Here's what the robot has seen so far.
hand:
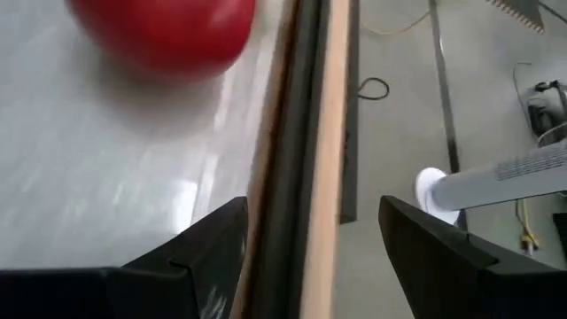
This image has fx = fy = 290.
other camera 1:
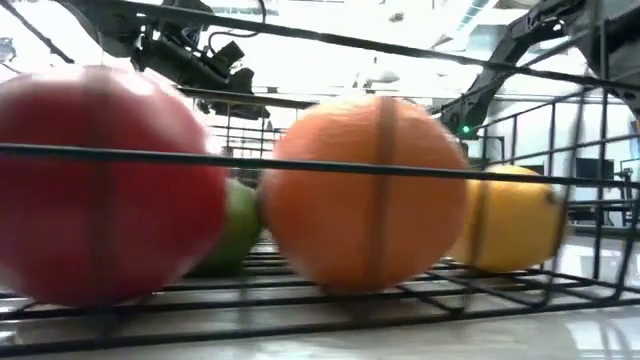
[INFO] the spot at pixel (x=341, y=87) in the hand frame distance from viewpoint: 7.4 in
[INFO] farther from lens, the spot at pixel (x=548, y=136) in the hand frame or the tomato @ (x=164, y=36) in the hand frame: the spot at pixel (x=548, y=136) in the hand frame
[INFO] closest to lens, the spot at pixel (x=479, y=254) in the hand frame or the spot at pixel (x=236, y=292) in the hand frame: the spot at pixel (x=479, y=254) in the hand frame
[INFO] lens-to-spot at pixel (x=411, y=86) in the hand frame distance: 64.1 in
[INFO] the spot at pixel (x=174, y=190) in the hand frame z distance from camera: 5.1 in
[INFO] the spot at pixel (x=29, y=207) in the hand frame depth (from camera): 4.2 in
